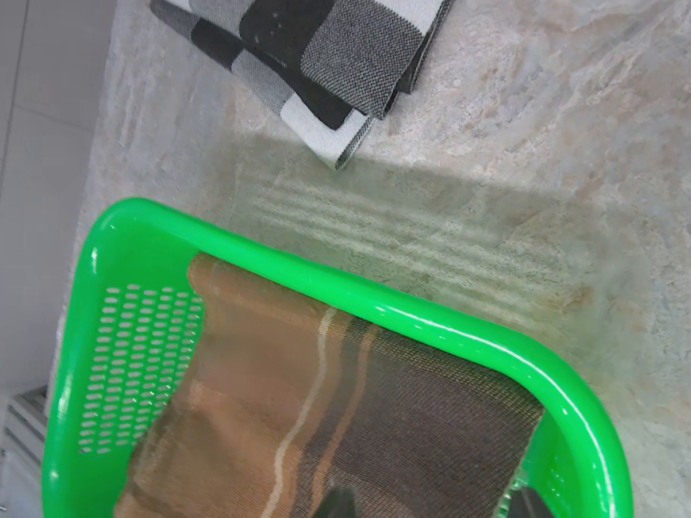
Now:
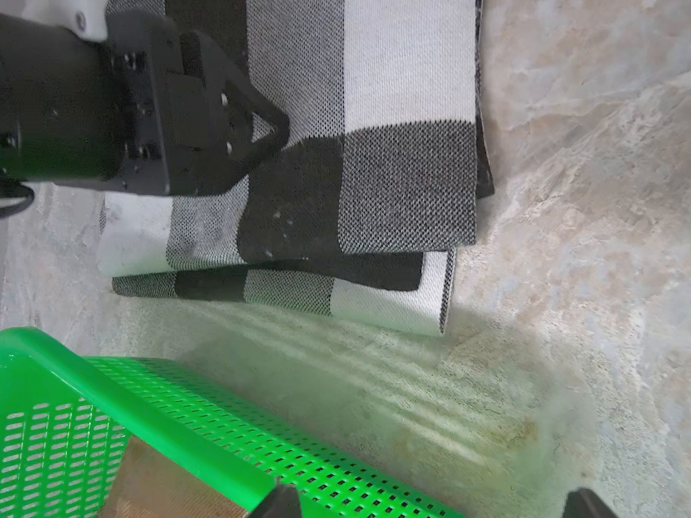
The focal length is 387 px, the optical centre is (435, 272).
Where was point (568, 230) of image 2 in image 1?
[625, 112]
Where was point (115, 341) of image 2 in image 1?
hidden
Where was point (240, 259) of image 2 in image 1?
moved
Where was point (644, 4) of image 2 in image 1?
out of view
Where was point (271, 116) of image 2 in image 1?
moved
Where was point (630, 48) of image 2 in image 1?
out of view
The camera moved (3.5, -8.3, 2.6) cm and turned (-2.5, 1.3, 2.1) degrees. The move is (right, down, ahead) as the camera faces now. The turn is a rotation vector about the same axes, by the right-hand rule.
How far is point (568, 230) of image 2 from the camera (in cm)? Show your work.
Same point in image 1: (625, 112)
Lens distortion: small, but non-square pixels can throw off triangulation
Depth ≈ 20.5 cm
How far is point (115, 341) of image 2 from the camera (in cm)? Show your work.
Same point in image 1: hidden, so can't triangulate
Depth ≈ 36.3 cm
